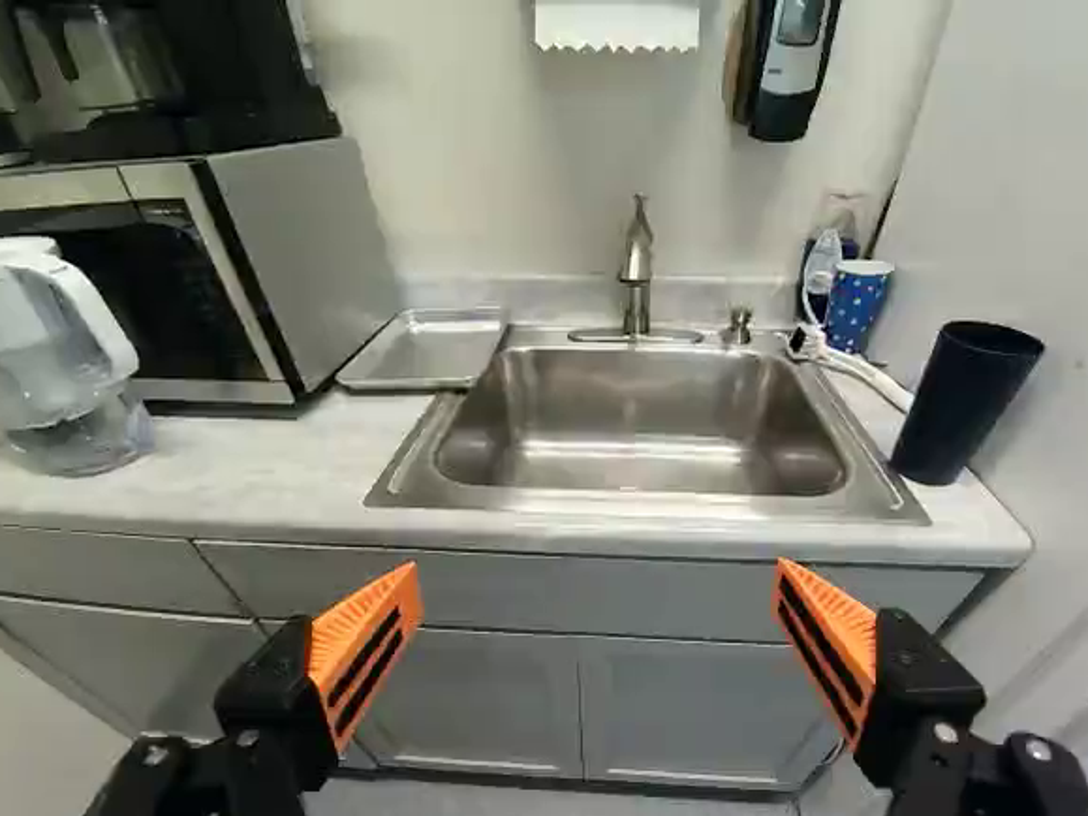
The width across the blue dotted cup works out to 8.2cm.
